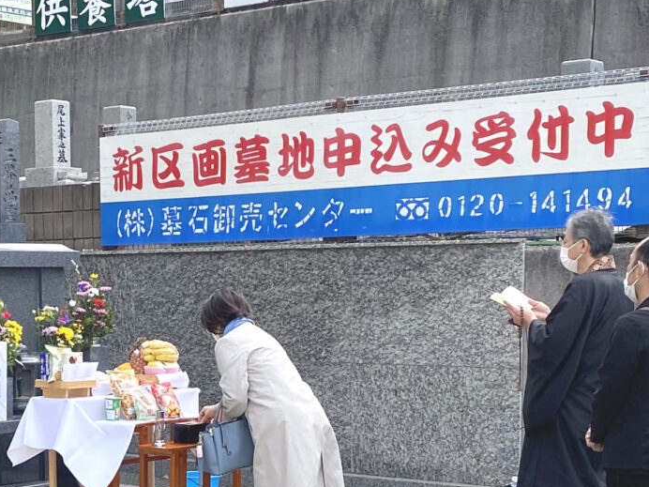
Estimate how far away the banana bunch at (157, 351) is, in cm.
669.1
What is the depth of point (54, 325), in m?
6.805
